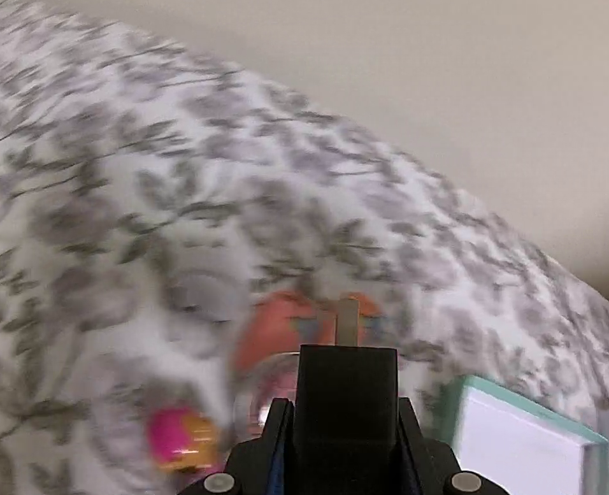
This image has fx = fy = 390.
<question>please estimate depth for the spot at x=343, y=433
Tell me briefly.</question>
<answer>Approximately 8.8 cm.</answer>
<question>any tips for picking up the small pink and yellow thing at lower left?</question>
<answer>Close the gripper gently around its sides and avoid snagging the fabric under it.</answer>
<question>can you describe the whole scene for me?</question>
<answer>A white fabric with a grey-purple floral print covers most of the view, with a plain beige surface behind it. Near the bottom are a small pink and yellow object, a blurry orange-red item and a white item with a teal edge. Black gripper parts come in from the bottom edge and hide some of what's there.</answer>
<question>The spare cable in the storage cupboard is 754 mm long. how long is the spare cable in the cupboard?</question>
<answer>754 mm</answer>
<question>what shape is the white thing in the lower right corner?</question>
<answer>Rectangular, with rounded corners</answer>
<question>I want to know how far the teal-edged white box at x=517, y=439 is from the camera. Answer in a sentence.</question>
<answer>I'd say 28.8 cm.</answer>
